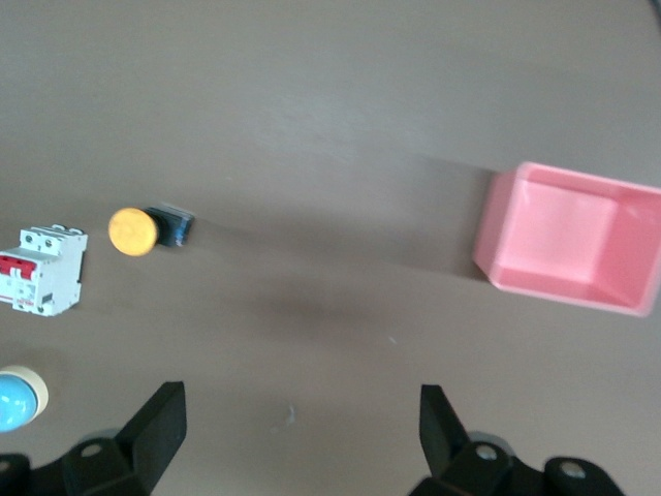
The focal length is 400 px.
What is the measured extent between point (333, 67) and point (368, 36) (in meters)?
0.043

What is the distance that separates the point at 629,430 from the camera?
0.452m

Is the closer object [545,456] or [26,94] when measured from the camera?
[26,94]

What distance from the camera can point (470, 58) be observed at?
14.89 inches

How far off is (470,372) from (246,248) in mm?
276

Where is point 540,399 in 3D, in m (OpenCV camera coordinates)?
(0.232, 0.168, 0.443)

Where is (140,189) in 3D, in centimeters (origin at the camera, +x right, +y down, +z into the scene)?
(-19.0, -5.9, 39.3)

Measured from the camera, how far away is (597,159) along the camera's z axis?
0.398 meters

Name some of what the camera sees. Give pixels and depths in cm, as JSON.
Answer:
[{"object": "pink-red box", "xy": [570, 239], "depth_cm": 41.0}, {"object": "yellow button", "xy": [135, 230], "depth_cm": 32.1}]

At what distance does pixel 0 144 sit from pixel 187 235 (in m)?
0.197

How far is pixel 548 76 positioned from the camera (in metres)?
0.383

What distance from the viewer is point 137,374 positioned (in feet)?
1.404

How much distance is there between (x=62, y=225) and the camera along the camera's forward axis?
397 mm

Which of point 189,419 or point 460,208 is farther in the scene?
point 189,419

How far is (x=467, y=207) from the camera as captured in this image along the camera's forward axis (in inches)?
15.91

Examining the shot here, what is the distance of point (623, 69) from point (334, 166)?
29.5 cm

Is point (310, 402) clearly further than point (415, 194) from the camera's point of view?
Yes

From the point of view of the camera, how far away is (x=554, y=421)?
0.448m
